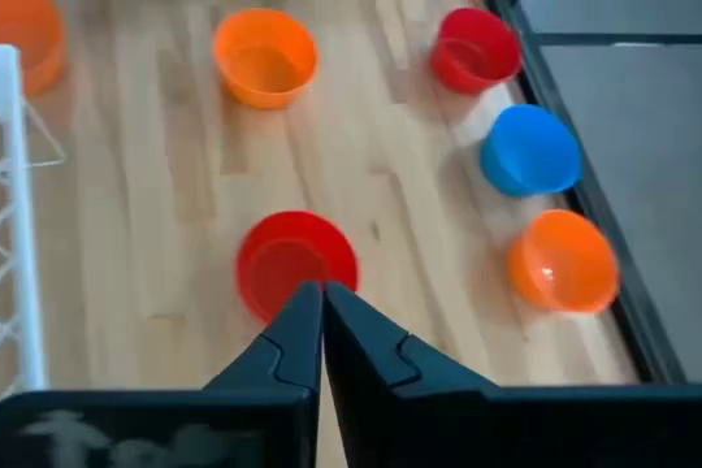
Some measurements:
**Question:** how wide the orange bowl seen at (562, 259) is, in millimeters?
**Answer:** 120 mm

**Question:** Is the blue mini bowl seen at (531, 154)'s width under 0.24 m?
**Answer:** Yes

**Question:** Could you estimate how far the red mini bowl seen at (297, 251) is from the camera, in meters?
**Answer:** 0.45 m

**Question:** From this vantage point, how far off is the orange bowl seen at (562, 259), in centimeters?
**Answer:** 51 cm

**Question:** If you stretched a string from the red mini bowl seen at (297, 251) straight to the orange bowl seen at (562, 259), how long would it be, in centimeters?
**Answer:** 33 cm

